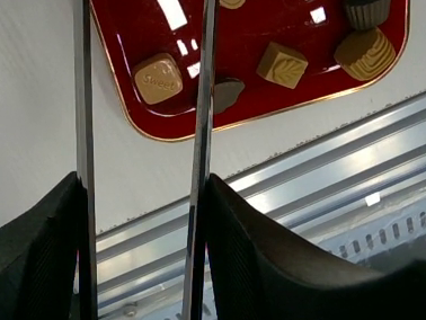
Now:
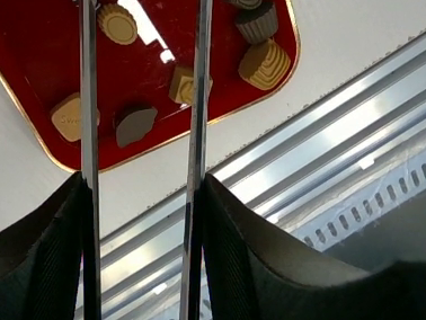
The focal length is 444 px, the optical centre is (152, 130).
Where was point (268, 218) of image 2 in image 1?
[324, 215]
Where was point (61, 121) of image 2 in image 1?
[144, 80]
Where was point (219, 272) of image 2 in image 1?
on the gripper
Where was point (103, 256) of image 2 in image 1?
[151, 229]
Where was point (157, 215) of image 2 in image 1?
hidden
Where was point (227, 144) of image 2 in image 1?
[301, 133]
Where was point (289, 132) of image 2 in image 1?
[366, 129]
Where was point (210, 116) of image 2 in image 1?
[297, 99]
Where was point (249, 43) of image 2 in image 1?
[354, 28]
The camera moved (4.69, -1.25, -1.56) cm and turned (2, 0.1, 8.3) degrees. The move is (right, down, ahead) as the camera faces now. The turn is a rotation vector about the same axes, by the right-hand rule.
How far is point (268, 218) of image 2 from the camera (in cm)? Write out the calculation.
In image 1: (324, 215)
Lens distortion: small
With the camera's turn undone = (324, 215) rotated by (-2, -0.1, -8.3) degrees = (336, 205)
Shift in x = 336 − 268 = 68 px
Pixels from centre = 336 − 152 = 184 px
Depth = (focal length × move right − pixels from centre × move ahead) ÷ shift = (444 × 4.69 − 184 × (-1.56)) ÷ 68 = (2082.36 − (-287.04)) ÷ 68 = 2369.4 ÷ 68 = 34.8 cm
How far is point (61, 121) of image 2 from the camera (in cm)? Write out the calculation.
In image 1: (144, 80)
Lens distortion: small
With the camera's turn undone = (144, 80) rotated by (-2, -0.1, -8.3) degrees = (137, 97)
Shift in x = 137 − 61 = 76 px
Pixels from centre = 137 − 152 = -15 px
Depth = (focal length × move right − pixels from centre × move ahead) ÷ shift = (444 × 4.69 − (-15) × (-1.56)) ÷ 76 = (2082.36 − 23.4) ÷ 76 = 2058.96 ÷ 76 = 27.1 cm
